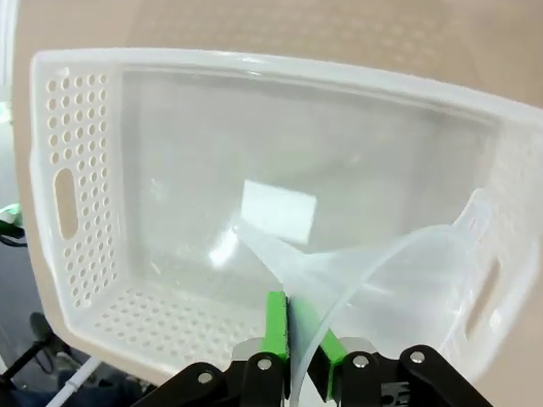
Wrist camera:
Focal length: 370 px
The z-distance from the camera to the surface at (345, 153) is 22.8 cm.
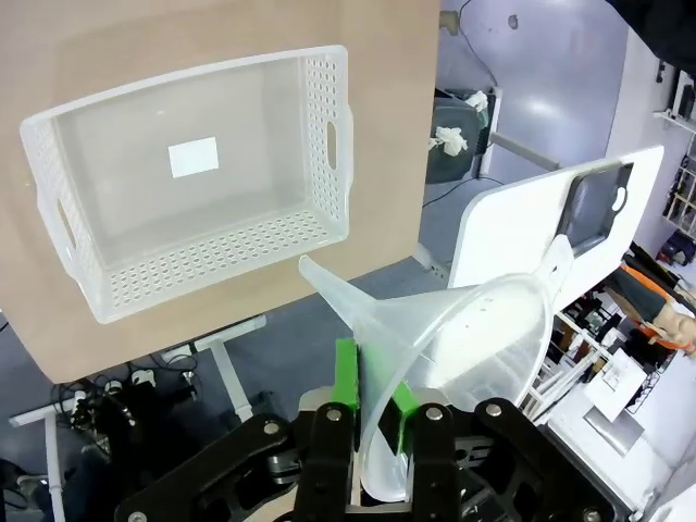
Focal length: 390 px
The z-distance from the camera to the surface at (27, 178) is 28.1 cm.
